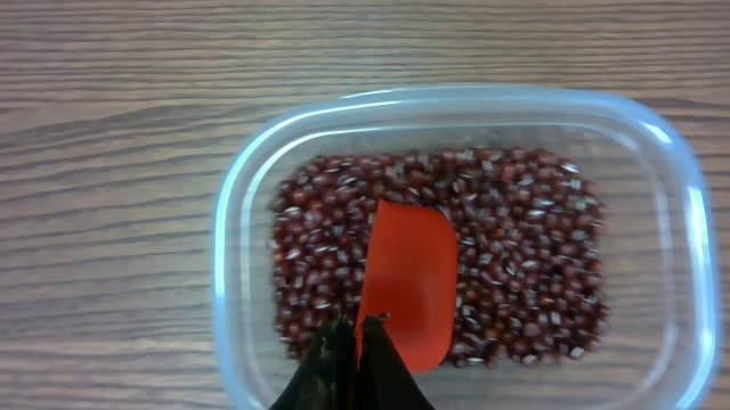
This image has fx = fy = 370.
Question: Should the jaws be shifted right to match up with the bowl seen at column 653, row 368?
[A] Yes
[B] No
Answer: [A] Yes

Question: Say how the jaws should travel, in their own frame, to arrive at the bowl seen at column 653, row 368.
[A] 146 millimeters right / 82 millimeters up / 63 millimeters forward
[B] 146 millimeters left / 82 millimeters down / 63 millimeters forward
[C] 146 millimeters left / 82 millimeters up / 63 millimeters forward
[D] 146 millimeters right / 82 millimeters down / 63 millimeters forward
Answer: [D] 146 millimeters right / 82 millimeters down / 63 millimeters forward

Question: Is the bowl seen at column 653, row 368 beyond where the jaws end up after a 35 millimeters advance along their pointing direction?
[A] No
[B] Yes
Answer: [B] Yes

